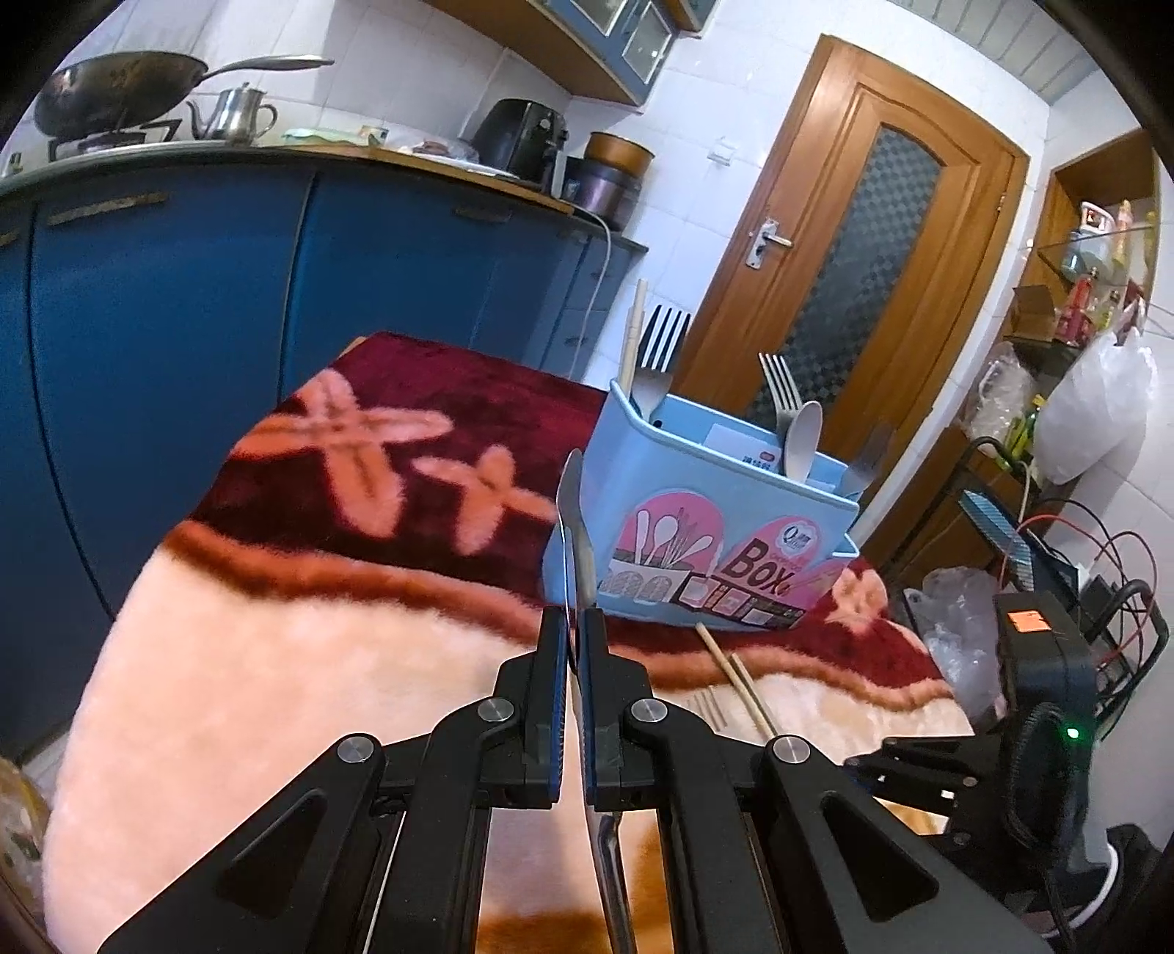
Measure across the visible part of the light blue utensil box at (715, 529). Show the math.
Real size ≈ 12.0 cm
Edges: (694, 622), (741, 420)
Size in the image = √((741 - 694)² + (622 - 420)²) = 207 px
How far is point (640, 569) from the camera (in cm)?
22.3
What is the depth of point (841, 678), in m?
0.26
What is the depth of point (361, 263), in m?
0.55
